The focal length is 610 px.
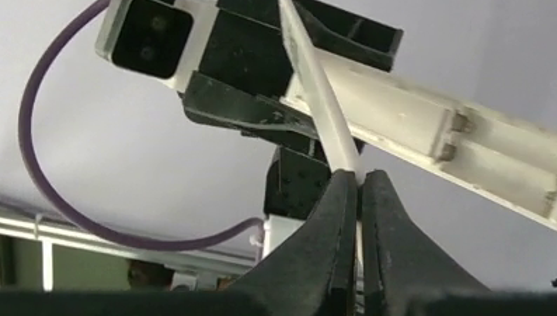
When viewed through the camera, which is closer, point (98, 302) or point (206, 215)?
point (98, 302)

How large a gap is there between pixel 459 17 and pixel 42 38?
0.540 metres

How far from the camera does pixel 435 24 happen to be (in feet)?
2.388

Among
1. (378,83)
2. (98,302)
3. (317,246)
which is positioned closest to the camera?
(98,302)

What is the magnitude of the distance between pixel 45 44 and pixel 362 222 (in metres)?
0.808

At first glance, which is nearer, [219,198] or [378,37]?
[378,37]

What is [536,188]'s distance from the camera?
0.183 m

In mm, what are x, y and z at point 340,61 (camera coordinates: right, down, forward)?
(26, -41, 253)

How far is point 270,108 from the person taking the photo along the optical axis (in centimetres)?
30.1

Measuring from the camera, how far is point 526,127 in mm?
186

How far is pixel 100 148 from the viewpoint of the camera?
0.898m

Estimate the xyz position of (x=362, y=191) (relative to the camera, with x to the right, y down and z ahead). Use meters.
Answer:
(0.018, 0.007, 0.125)

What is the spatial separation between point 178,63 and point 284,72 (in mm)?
68

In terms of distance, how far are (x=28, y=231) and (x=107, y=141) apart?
180 mm

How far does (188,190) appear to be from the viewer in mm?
909

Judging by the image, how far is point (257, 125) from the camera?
308 mm

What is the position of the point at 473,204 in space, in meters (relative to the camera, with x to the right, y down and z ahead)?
(0.277, 0.066, 0.840)

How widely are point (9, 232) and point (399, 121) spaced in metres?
0.853

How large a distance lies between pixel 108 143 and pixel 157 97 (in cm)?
10.9

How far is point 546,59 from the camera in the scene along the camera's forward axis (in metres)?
0.722

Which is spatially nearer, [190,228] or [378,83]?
[378,83]

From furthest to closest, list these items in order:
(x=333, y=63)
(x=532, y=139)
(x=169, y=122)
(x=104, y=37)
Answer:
(x=169, y=122) > (x=104, y=37) > (x=333, y=63) > (x=532, y=139)

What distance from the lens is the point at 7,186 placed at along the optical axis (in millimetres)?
956
